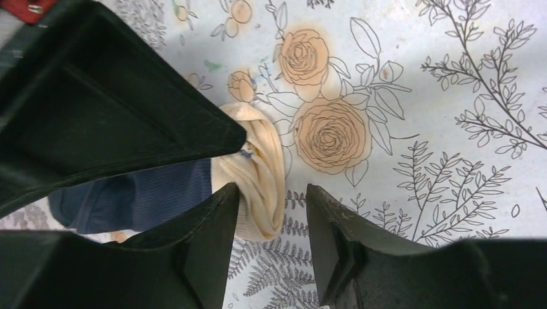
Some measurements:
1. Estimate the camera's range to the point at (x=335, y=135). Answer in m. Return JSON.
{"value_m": 0.140}
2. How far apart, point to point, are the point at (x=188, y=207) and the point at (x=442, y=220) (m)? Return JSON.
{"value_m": 0.145}
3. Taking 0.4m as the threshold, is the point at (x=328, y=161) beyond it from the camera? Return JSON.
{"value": false}
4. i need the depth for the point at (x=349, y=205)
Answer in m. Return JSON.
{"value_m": 0.147}
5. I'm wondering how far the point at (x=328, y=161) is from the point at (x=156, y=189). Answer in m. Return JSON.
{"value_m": 0.115}
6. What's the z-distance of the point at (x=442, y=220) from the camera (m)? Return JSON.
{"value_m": 0.128}
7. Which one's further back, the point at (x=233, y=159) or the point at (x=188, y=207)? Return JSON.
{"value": "point at (x=188, y=207)"}
